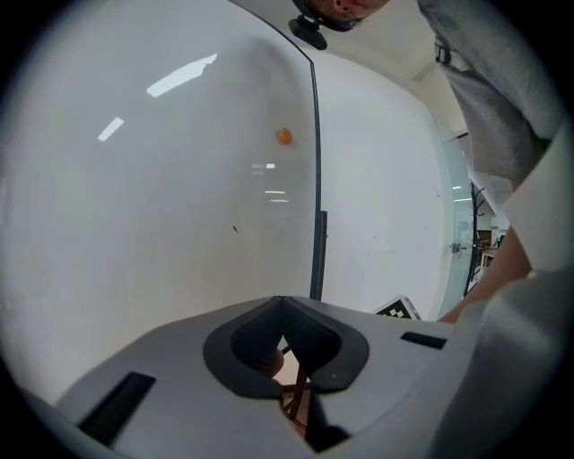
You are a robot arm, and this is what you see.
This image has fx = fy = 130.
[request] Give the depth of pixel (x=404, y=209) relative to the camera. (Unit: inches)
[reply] 25 in from the camera.
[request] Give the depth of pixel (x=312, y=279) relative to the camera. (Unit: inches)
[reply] 12 in from the camera.
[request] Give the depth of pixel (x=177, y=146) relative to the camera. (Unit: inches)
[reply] 4 in from the camera.
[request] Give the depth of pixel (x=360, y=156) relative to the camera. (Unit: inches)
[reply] 23 in from the camera.
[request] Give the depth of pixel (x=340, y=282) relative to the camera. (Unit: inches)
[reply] 23 in from the camera.
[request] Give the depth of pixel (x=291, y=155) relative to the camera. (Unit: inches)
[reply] 9 in from the camera.
